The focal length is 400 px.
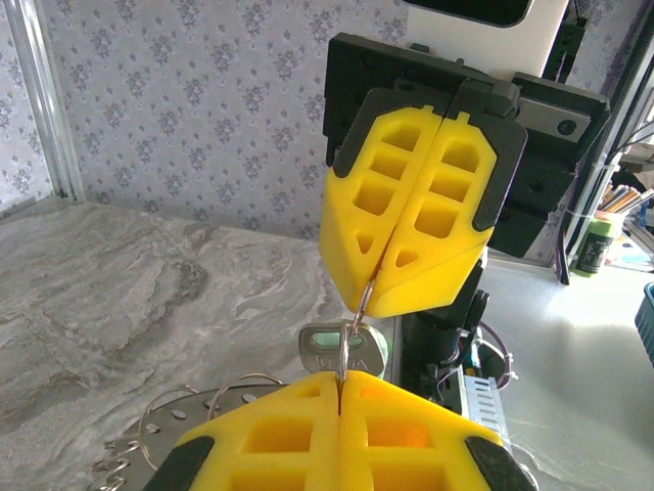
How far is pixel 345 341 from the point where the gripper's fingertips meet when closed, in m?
0.017

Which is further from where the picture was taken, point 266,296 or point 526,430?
point 266,296

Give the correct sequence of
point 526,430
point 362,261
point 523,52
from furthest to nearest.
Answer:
point 526,430
point 523,52
point 362,261

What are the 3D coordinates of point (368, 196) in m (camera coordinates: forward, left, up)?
(0.120, -0.011, 0.015)

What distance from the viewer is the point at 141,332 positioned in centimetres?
50.7

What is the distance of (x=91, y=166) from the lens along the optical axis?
85.6 cm

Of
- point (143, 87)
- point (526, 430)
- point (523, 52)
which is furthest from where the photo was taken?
point (143, 87)

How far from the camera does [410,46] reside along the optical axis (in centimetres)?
15.5

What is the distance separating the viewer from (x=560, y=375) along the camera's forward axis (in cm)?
51.4

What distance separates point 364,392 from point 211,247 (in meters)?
0.659

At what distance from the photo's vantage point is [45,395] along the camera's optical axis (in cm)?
41.6

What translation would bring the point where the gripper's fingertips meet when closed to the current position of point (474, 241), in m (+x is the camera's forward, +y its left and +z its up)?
(0.017, -0.038, 0.036)

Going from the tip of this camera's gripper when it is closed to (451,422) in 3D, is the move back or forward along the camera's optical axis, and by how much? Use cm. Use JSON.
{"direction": "back", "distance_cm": 2.6}

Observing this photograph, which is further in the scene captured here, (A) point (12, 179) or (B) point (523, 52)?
(A) point (12, 179)

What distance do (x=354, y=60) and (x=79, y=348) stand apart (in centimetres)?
49.0

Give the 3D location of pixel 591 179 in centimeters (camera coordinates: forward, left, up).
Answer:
(65.3, -42.7, 11.0)

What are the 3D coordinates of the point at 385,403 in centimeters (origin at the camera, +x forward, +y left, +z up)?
(7.4, -1.0, -2.9)

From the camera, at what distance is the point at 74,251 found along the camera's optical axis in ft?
2.121

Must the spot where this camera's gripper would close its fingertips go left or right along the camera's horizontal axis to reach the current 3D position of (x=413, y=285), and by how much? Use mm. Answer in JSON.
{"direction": "right", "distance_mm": 21}

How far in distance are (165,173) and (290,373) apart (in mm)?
559

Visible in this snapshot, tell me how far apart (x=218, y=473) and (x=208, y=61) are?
30.65 inches

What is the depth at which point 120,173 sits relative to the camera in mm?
853

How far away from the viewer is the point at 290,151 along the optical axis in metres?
0.767

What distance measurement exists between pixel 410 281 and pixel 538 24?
0.311 feet

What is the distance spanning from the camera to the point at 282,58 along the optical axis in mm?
690

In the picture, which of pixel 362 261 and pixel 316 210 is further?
pixel 316 210

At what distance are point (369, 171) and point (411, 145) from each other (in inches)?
0.79
